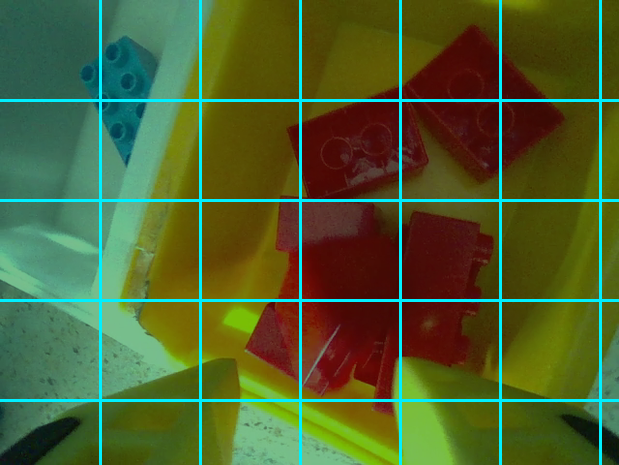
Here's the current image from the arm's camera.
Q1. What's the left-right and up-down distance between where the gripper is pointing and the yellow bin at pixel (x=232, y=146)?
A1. 1.1 inches left and 1.7 inches up should do it.

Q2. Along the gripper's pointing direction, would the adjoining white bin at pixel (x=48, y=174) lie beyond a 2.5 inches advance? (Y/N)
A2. Y

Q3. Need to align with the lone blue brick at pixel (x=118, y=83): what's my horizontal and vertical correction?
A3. You'd go 3.6 inches left and 2.3 inches up.

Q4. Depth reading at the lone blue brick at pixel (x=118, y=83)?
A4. Close to 6.9 inches.

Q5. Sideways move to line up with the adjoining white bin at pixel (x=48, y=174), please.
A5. Close to 5.4 inches left.

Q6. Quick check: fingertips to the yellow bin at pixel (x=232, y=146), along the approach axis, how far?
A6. 2.1 inches ahead.

